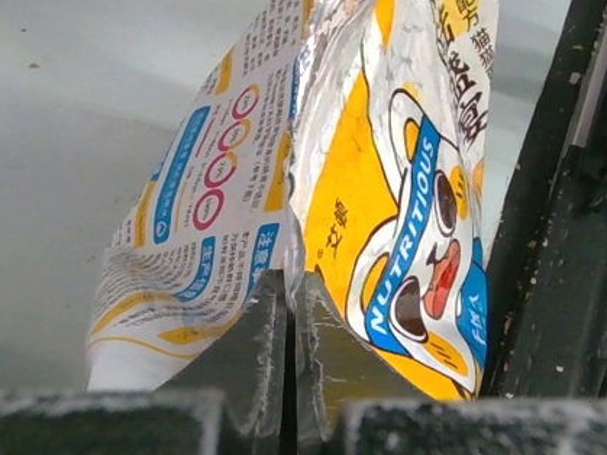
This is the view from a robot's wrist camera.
The camera sees point 325,302 at a depth of 122 millimeters.
The distance of point 193,168 from point 368,384 is about 203 millimeters.
Between point 397,23 and point 368,384, the object deeper in the scene is point 397,23.
The camera is separated from point 193,168 by 272 millimeters.
The direct distance between point 325,302 and point 470,212 works out to 167 millimeters.
